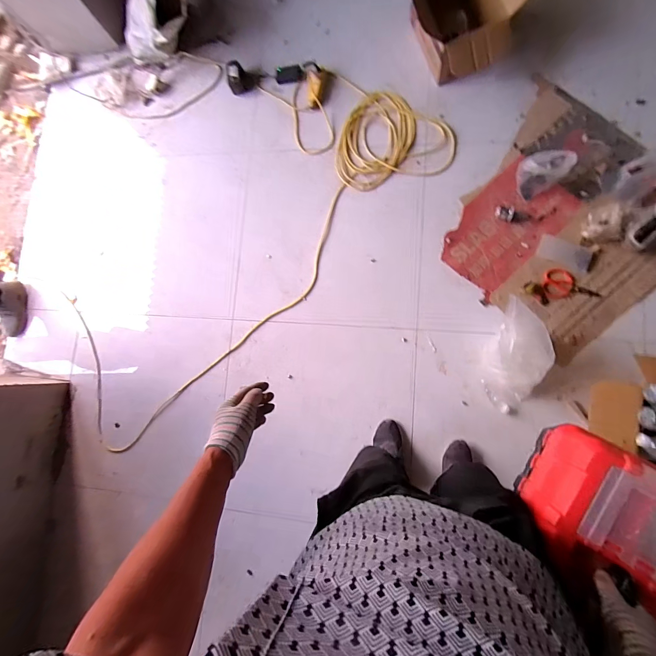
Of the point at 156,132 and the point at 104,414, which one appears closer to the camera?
the point at 104,414

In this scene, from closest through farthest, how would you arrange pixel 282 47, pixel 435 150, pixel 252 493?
pixel 252 493 → pixel 435 150 → pixel 282 47

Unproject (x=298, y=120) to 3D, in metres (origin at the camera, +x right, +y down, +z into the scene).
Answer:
(-0.129, -0.916, 1.444)

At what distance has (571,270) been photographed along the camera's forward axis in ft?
3.958

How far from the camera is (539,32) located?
1.338m

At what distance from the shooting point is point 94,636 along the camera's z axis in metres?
0.272

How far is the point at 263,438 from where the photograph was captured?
124.9 cm

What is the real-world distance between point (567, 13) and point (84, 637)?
2.179m

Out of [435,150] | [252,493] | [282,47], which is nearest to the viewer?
[252,493]

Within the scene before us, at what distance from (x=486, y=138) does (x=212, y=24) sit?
1345mm

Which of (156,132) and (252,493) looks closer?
(252,493)

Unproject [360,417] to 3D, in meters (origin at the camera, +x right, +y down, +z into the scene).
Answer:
(0.128, 0.354, 1.299)

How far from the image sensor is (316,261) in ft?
4.508

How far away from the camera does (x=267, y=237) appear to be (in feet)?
4.635

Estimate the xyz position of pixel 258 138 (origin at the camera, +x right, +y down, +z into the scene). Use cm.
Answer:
(-31.4, -85.0, 146.8)

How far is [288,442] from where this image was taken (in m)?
1.276

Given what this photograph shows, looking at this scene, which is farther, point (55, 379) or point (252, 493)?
point (55, 379)

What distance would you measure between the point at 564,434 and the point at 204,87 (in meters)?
1.883

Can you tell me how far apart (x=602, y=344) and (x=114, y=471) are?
1.971 m

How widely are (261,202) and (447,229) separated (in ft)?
2.614

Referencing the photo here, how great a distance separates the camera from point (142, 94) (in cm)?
157.5

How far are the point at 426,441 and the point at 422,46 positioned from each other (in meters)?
1.562

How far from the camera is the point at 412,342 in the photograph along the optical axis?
1.289m
